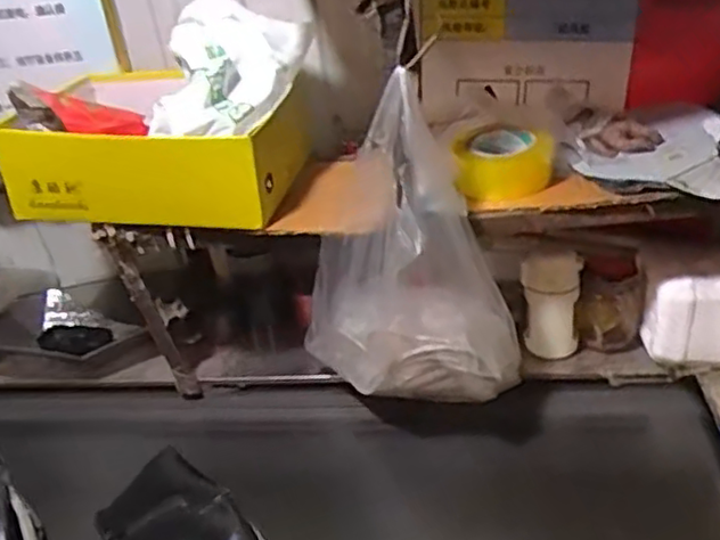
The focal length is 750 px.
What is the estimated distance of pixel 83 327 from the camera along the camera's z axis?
121.8 centimetres

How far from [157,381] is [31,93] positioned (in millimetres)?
434

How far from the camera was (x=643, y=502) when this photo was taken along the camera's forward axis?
2.607ft

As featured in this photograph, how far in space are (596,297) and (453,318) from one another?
0.256 metres

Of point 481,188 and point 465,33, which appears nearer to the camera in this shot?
point 481,188

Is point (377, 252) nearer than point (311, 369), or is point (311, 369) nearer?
point (377, 252)

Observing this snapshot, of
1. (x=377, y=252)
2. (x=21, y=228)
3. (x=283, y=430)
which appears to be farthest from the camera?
(x=21, y=228)

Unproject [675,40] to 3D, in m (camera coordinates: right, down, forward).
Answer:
(0.448, -0.326, 1.055)

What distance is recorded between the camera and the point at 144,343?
115.5 centimetres

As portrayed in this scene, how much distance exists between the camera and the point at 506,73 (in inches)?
41.58

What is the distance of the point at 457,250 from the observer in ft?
3.013

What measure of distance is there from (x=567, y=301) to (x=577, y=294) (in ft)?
0.052

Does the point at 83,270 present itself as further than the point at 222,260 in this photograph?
Yes

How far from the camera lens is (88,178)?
2.939ft

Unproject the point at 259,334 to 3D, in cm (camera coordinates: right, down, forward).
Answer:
(-15.7, 10.0, 117.6)

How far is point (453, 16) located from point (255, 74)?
286 millimetres

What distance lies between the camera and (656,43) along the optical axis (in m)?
1.049

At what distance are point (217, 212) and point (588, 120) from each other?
48.4 cm

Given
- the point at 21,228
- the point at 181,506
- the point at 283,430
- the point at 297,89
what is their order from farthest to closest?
the point at 21,228 → the point at 297,89 → the point at 283,430 → the point at 181,506

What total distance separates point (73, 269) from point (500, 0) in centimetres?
82.9

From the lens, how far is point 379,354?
35.80 inches

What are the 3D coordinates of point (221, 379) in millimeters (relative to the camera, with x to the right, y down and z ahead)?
(-200, 159, 1099)

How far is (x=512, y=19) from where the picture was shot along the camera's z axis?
1.080 m
